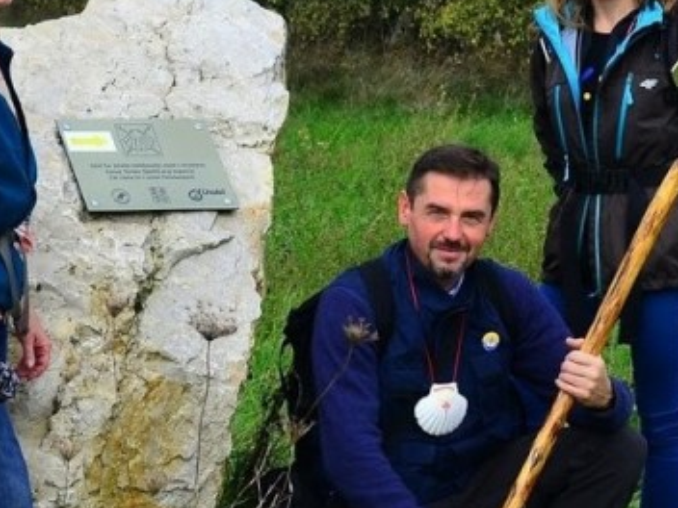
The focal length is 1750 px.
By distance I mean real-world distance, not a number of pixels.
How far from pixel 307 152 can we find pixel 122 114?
20.4ft

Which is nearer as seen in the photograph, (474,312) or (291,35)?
(474,312)

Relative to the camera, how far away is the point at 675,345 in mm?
4871

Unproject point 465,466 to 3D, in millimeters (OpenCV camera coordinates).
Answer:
(347, 586, 4828)

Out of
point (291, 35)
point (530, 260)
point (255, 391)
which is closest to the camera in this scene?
point (255, 391)

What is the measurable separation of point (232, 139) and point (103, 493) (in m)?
1.17

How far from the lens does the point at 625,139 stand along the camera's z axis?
15.8 feet

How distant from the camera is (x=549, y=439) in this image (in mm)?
4586

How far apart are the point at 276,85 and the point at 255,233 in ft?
2.01

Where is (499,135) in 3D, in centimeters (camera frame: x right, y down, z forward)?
(115, -85, 1251)

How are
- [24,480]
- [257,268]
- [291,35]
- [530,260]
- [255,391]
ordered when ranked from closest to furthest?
[24,480], [257,268], [255,391], [530,260], [291,35]

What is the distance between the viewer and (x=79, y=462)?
4.79m

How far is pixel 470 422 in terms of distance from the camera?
479 cm

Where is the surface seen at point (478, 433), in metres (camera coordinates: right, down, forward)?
(0.38, 0.49, 4.80)

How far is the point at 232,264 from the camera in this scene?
505 centimetres

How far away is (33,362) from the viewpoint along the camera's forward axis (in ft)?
15.0

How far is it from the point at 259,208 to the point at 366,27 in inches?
443

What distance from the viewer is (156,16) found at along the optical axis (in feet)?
18.3

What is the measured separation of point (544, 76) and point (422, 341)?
3.05 ft

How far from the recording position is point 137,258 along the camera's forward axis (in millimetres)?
4925

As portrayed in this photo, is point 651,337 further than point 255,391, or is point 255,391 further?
point 255,391

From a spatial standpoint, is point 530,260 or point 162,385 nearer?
point 162,385

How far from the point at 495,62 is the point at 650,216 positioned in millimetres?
11051
